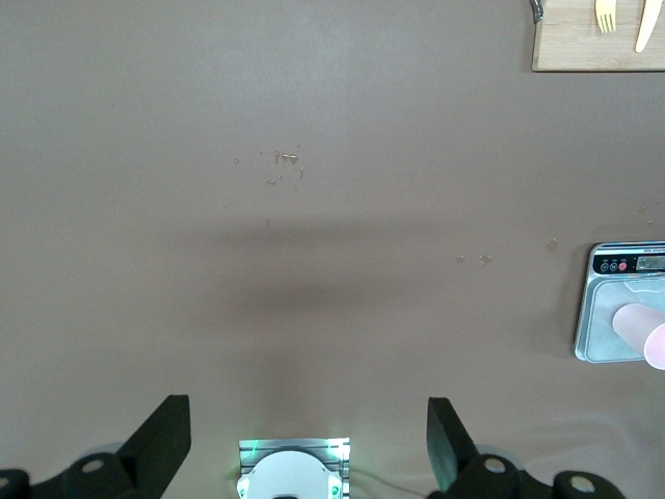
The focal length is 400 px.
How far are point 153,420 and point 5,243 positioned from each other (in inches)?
24.41

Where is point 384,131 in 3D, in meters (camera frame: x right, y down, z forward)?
(0.069, -0.171, 0.562)

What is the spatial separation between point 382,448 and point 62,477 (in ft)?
2.305

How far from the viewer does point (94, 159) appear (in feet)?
1.813

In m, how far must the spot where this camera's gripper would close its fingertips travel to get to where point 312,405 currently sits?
0.558

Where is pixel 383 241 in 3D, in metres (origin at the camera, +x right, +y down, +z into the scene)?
(0.073, -0.019, 0.608)

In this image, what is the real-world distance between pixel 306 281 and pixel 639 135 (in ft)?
1.757

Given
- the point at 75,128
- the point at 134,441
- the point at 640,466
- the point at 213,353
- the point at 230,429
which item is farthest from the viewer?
the point at 640,466

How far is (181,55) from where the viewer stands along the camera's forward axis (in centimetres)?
52.1

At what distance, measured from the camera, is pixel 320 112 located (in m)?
0.550

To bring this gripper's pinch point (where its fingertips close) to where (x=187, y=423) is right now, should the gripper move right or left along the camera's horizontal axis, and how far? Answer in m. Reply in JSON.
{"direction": "left", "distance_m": 0.046}

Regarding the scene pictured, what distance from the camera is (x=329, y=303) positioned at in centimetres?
63.2

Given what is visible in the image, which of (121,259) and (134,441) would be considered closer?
(134,441)

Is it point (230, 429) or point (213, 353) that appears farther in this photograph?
point (230, 429)

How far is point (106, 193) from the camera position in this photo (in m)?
0.566

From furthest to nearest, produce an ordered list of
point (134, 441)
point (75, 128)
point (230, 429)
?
point (230, 429) > point (75, 128) > point (134, 441)

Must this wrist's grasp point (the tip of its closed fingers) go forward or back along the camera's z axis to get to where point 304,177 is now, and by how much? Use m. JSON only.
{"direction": "forward", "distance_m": 0.410}

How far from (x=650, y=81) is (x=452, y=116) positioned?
28.3 centimetres

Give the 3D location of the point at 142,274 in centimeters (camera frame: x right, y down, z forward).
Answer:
(-29.0, 3.1, 60.4)

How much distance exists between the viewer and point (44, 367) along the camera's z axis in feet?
2.096

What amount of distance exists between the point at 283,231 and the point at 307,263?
0.200 feet

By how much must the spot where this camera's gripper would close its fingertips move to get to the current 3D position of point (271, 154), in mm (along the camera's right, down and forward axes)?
(-79, -202, 399)

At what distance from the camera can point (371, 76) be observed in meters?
0.541

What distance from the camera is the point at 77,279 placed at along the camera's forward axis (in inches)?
23.62

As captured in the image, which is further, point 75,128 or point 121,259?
point 121,259

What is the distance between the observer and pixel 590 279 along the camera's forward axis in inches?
24.56

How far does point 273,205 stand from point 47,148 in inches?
12.43
